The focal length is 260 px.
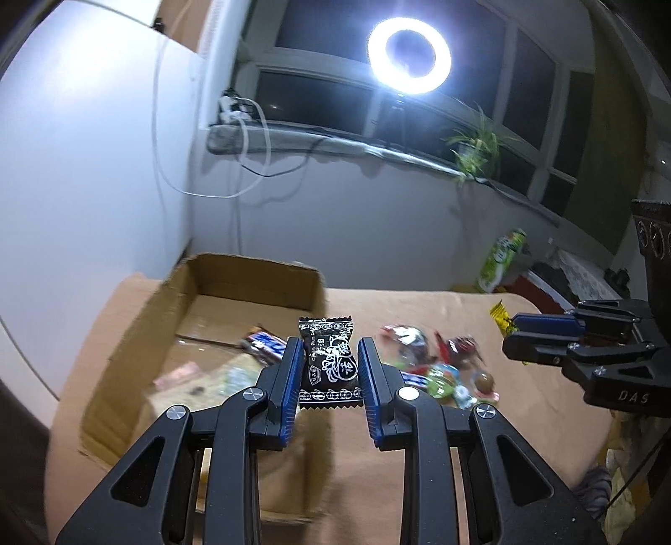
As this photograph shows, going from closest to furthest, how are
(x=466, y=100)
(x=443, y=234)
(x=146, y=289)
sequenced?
(x=146, y=289)
(x=443, y=234)
(x=466, y=100)

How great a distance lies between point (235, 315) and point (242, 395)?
0.23m

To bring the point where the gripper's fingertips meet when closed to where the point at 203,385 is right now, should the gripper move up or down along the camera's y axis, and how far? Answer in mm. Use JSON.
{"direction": "down", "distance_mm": 50}

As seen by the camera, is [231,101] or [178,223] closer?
[178,223]

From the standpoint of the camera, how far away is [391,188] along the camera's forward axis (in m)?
0.71

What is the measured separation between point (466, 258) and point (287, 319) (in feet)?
2.82

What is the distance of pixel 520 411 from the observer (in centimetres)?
23.5

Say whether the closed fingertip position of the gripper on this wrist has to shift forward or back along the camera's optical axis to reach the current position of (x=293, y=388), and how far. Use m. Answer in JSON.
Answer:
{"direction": "back", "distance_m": 0.044}

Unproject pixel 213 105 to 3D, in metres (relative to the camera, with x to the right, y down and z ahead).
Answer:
(-0.349, -0.514, 0.582)

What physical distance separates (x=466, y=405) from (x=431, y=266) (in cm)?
72.3

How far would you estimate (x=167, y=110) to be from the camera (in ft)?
1.12

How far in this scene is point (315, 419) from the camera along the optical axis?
20.1cm

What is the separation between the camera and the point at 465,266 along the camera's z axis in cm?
94.3

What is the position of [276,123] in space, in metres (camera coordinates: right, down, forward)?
(-0.290, -0.826, 1.178)

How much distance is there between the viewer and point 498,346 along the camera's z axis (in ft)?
1.11

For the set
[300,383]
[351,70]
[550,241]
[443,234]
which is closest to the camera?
[300,383]

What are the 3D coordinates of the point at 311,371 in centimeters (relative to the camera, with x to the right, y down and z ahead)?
(-0.8, 4.1, 10.8)

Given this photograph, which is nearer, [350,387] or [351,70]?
[350,387]

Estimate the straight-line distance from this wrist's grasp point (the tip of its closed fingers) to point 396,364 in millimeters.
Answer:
183

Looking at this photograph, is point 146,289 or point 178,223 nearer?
point 146,289

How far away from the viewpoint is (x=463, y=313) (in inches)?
15.62

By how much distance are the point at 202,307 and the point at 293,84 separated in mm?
1316

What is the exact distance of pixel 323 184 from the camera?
26.60 inches

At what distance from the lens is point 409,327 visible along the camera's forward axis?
308 mm

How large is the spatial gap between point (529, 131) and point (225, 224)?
217.4 cm

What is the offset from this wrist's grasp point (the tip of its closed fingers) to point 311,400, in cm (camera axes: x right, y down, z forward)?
(-0.8, 1.7, -2.8)

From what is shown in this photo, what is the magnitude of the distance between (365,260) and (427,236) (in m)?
0.23
